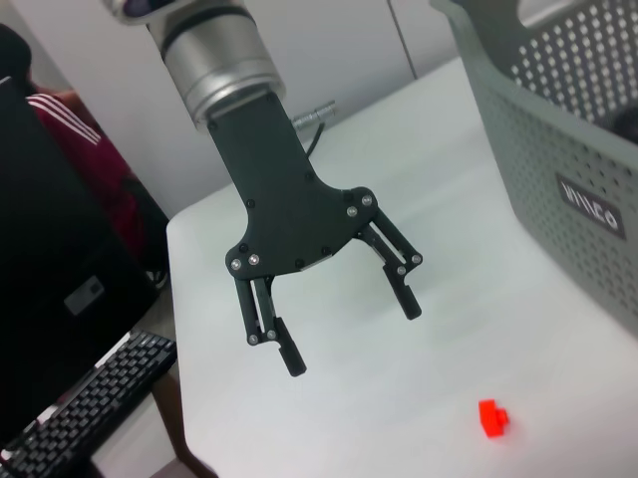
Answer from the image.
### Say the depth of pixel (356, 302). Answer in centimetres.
approx. 48.9 centimeters

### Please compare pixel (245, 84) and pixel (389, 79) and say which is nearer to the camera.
pixel (245, 84)

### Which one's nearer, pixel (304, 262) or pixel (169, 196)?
pixel (304, 262)

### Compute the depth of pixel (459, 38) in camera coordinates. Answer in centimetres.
approx. 37.3 centimeters

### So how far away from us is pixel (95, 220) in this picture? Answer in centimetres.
approx. 74.2 centimeters

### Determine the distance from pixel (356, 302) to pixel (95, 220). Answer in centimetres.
approx. 40.4 centimeters

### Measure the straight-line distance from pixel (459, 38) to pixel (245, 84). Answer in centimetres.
approx. 14.6 centimeters

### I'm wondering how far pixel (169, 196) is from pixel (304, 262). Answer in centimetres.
approx. 52.2 centimeters

